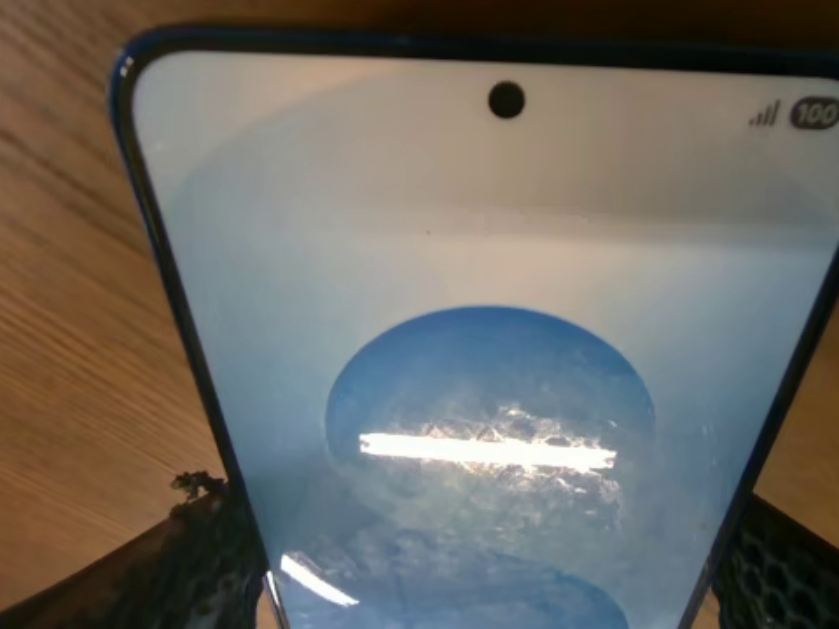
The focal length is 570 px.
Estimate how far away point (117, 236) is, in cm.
8.9
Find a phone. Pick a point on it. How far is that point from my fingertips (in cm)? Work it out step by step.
Where the fingertips would meet: at (492, 516), depth ≈ 9.5 cm
Phone: at (506, 241), depth ≈ 6.0 cm
Ahead = object depth - fingertip depth = 6.0 - 9.5 = -3.5 cm
Right of the fingertips ≈ 0.2 cm
Down from the fingertips ≈ -4.1 cm
Straight-line distance = sqrt(ahead^2 + right^2 + down^2) = sqrt((-3.5)^2 + 0.2^2 + (-4.1)^2) = 5.4 cm
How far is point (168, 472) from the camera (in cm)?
12.1
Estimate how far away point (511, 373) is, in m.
0.069
